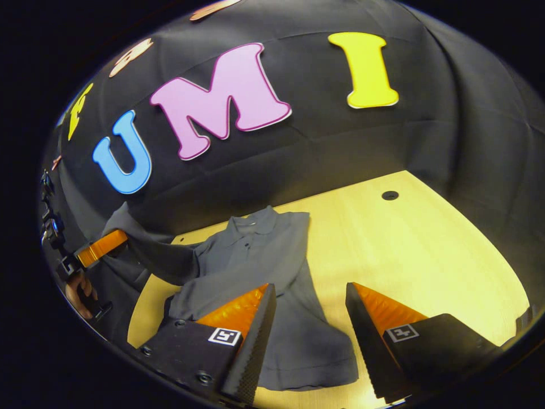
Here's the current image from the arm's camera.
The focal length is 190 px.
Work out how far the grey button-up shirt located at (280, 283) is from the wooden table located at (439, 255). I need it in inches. 13 inches
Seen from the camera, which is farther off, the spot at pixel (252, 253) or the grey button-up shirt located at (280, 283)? The spot at pixel (252, 253)
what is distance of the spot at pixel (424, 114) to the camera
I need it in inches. 15 inches
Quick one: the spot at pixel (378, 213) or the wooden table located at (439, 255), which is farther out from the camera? The spot at pixel (378, 213)
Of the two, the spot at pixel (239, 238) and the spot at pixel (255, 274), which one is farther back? The spot at pixel (239, 238)
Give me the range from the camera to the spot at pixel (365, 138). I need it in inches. 18 inches
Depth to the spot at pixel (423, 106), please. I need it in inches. 14 inches
